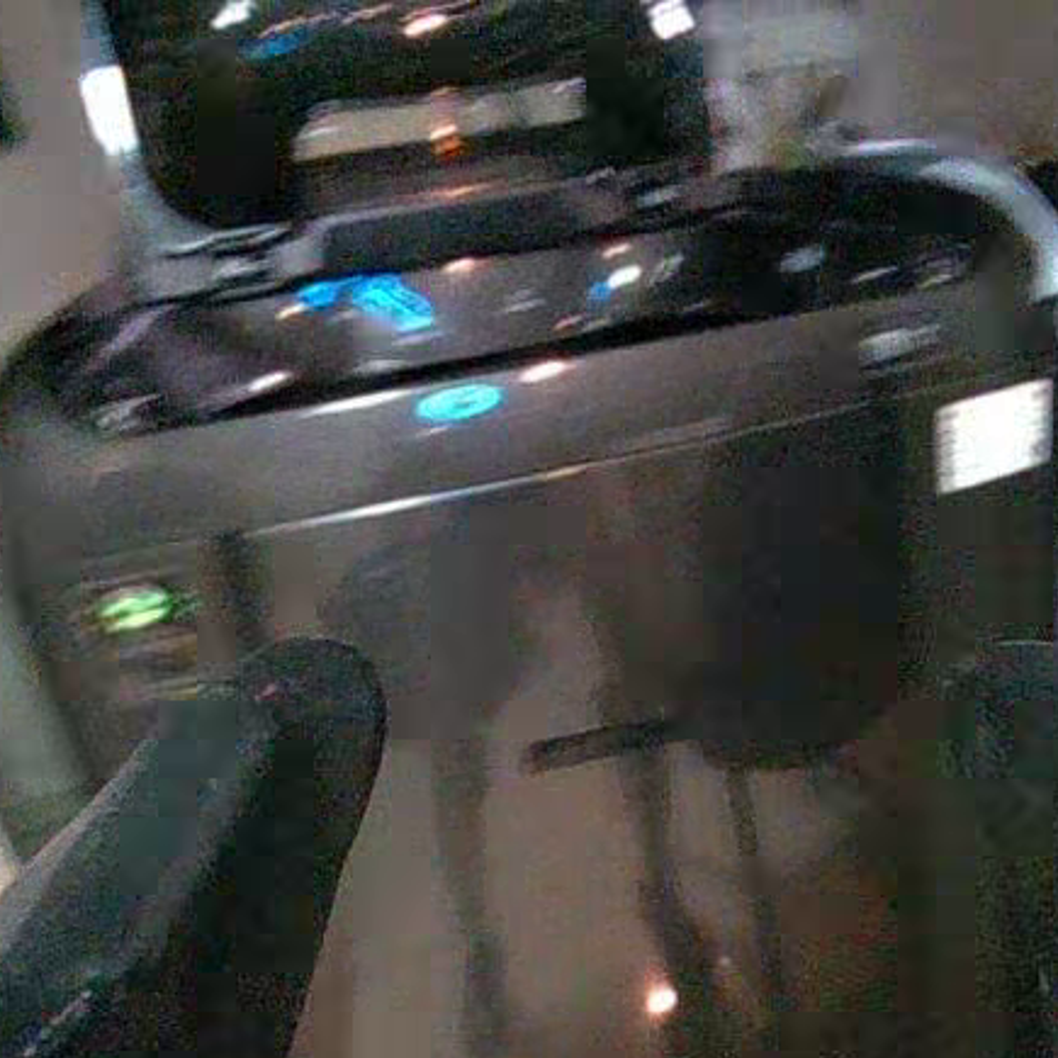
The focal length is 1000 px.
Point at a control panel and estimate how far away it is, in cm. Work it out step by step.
Position in the image: (144, 618)
Edges: (57, 677), (238, 636)
Size in pixels = sqrt((238 - 57)^2 + (677 - 636)^2) = 186 px
Physical size: about 8.9 cm
Distance from the camera = focal length * physical size / size in pixels = 1000 * 8.9 / 186 = 47.8 cm
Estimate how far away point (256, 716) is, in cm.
7.7
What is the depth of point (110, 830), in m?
0.066
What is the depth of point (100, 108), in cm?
66.5
